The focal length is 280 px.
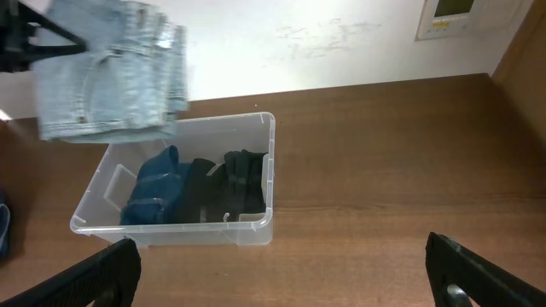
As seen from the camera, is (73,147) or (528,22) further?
(73,147)

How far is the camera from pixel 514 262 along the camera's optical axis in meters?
0.491

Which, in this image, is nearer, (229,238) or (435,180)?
(229,238)

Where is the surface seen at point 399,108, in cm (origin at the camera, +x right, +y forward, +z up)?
(36.0, 76.8, 12.2)

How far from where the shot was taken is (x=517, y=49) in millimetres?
727

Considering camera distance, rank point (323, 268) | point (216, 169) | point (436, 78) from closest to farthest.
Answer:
point (323, 268)
point (216, 169)
point (436, 78)

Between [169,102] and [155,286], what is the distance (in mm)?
403

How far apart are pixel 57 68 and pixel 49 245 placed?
519 millimetres

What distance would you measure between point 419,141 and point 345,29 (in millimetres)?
343

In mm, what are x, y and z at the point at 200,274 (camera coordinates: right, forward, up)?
(-142, 558, -246)

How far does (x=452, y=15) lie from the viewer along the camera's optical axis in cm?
67.5

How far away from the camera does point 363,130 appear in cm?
73.4

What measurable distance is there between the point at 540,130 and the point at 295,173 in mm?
591

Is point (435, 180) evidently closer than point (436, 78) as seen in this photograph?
Yes

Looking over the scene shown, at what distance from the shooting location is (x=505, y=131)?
0.670 m

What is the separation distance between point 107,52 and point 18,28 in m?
0.086

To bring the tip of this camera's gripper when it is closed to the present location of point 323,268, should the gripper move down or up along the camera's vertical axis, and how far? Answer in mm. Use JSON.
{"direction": "down", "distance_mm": 187}

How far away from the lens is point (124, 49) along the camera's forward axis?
1.162 feet

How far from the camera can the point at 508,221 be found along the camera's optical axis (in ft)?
1.758

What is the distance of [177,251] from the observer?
1.956 feet

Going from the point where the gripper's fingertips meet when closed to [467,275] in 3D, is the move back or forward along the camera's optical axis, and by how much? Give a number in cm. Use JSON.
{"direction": "back", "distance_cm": 2.4}

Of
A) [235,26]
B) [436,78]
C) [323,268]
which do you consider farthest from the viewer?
[436,78]

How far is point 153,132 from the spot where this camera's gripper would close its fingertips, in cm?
30.4

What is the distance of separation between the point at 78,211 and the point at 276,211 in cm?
39.9

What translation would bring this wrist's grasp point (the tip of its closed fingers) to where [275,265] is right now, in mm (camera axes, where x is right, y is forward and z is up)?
(10, 453, -189)

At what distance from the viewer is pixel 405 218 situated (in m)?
0.569

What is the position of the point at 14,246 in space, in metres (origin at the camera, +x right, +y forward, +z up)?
(-0.620, 0.664, -0.226)
